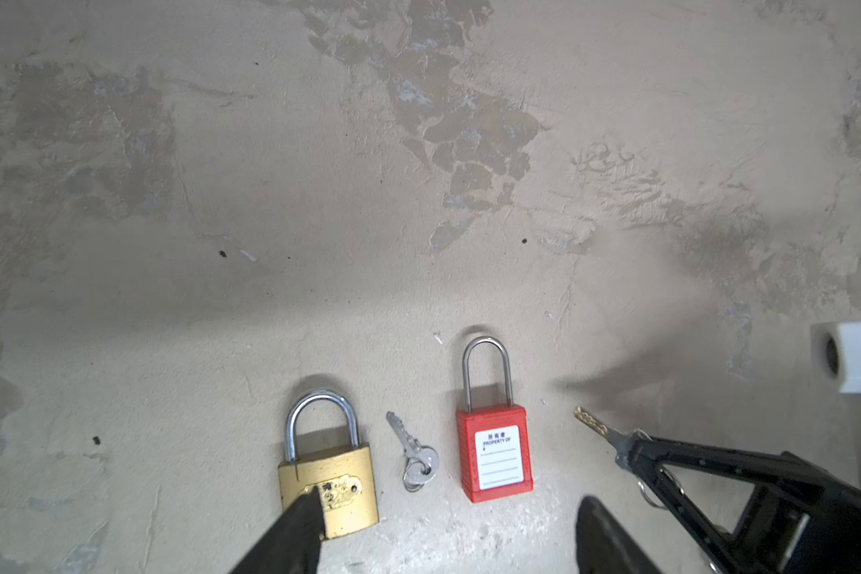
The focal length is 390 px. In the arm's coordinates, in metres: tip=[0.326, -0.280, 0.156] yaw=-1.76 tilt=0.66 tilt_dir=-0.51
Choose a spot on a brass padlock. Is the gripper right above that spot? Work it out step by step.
Brass padlock: at (337, 485)
Spot straight below the gripper: (388, 430)
Error right in the image ~ -0.028 m
Error up in the image ~ -0.024 m
Image right, in the arm's axes = (cos(yaw), sin(yaw)) = (cos(-1.76), sin(-1.76)) = (-0.188, -0.982)
Image up, in the arm's axes = (-sin(yaw), cos(yaw)) = (0.982, -0.188)
Move = error right * image right + error up * image up = -0.028 * (-0.188, -0.982) + (-0.024) * (0.982, -0.188) = (-0.018, 0.032) m
New position = tip + move = (0.326, -0.280) + (-0.018, 0.032) = (0.308, -0.248) m
Distance to move = sqrt((-0.018)**2 + 0.032**2) = 0.037 m
Lined up (within 0.02 m)? 0.037 >= 0.02, so no
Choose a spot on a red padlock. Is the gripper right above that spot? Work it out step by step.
Red padlock: at (496, 462)
Spot straight below the gripper: (388, 430)
Error right in the image ~ 0.059 m
Error up in the image ~ -0.017 m
Image right, in the arm's axes = (cos(yaw), sin(yaw)) = (cos(-1.76), sin(-1.76)) = (-0.188, -0.982)
Image up, in the arm's axes = (-sin(yaw), cos(yaw)) = (0.982, -0.188)
Move = error right * image right + error up * image up = 0.059 * (-0.188, -0.982) + (-0.017) * (0.982, -0.188) = (-0.028, -0.055) m
New position = tip + move = (0.326, -0.280) + (-0.028, -0.055) = (0.298, -0.335) m
Distance to move = sqrt((-0.028)**2 + (-0.055)**2) = 0.062 m
Lined up (within 0.02 m)? 0.062 >= 0.02, so no
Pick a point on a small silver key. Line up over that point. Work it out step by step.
Small silver key: at (415, 455)
Spot straight below the gripper: (388, 430)
Error right in the image ~ 0.016 m
Error up in the image ~ -0.014 m
Image right, in the arm's axes = (cos(yaw), sin(yaw)) = (cos(-1.76), sin(-1.76)) = (-0.188, -0.982)
Image up, in the arm's axes = (-sin(yaw), cos(yaw)) = (0.982, -0.188)
Move = error right * image right + error up * image up = 0.016 * (-0.188, -0.982) + (-0.014) * (0.982, -0.188) = (-0.017, -0.013) m
New position = tip + move = (0.326, -0.280) + (-0.017, -0.013) = (0.309, -0.293) m
Distance to move = sqrt((-0.017)**2 + (-0.013)**2) = 0.021 m
Lined up to begin with (within 0.02 m)? 0.021 >= 0.02, so no
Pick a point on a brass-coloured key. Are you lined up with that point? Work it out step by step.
Brass-coloured key: at (594, 424)
Spot straight below the gripper: (388, 430)
Error right in the image ~ 0.125 m
Error up in the image ~ 0.001 m
Image right, in the arm's axes = (cos(yaw), sin(yaw)) = (cos(-1.76), sin(-1.76)) = (-0.188, -0.982)
Image up, in the arm's axes = (-sin(yaw), cos(yaw)) = (0.982, -0.188)
Move = error right * image right + error up * image up = 0.125 * (-0.188, -0.982) + 0.001 * (0.982, -0.188) = (-0.023, -0.123) m
New position = tip + move = (0.326, -0.280) + (-0.023, -0.123) = (0.303, -0.403) m
Distance to move = sqrt((-0.023)**2 + (-0.123)**2) = 0.125 m
Lined up (within 0.02 m)? 0.125 >= 0.02, so no
